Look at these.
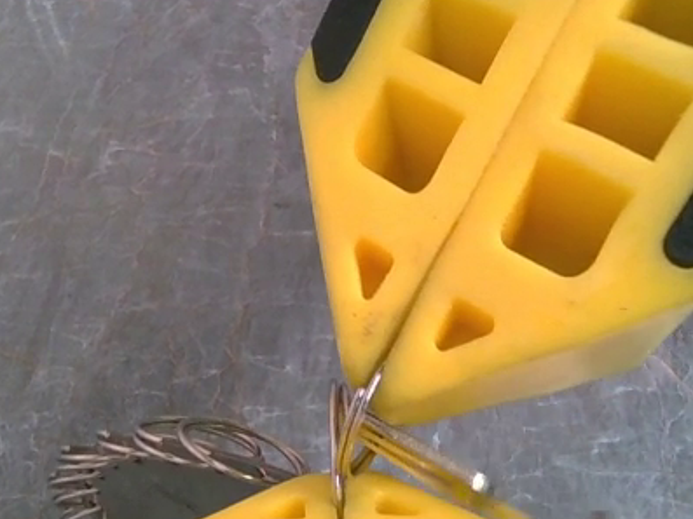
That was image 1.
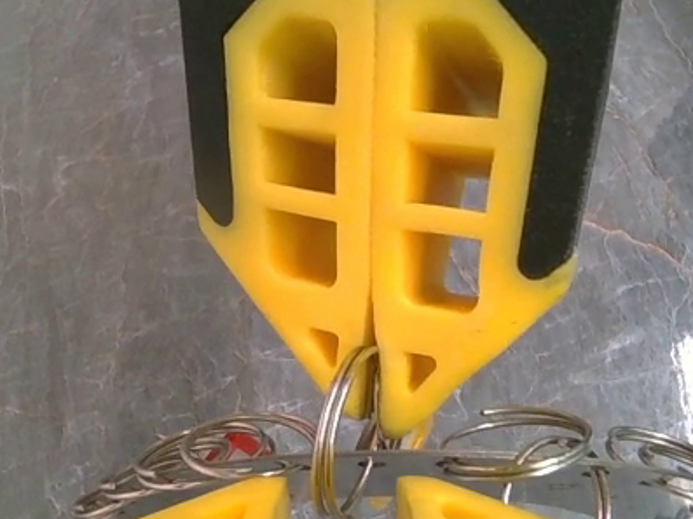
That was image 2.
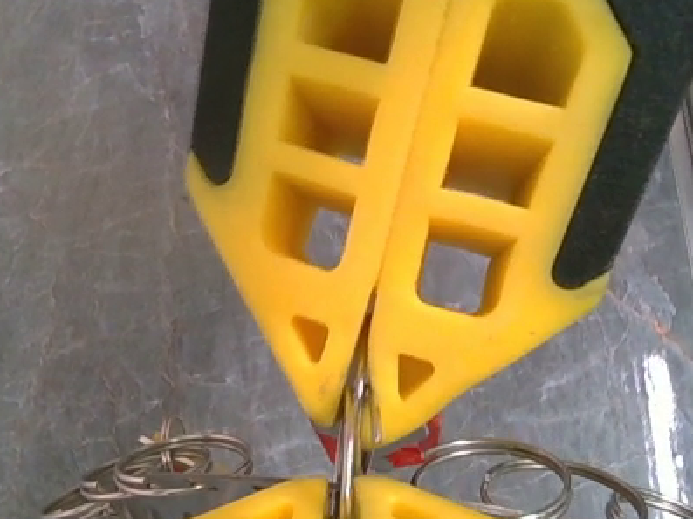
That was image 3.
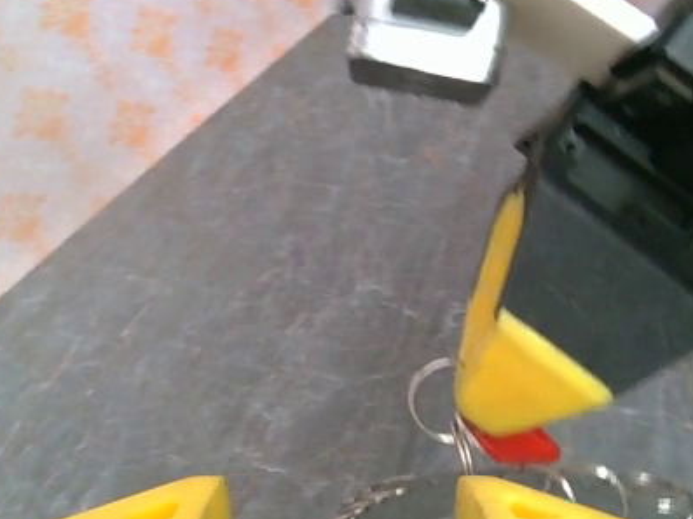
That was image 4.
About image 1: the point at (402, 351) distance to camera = 7.4 centimeters
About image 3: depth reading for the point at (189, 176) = 8.4 centimeters
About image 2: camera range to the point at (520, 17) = 7.4 centimeters
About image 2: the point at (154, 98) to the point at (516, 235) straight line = 33.2 centimeters
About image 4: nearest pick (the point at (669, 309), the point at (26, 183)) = The point at (669, 309)
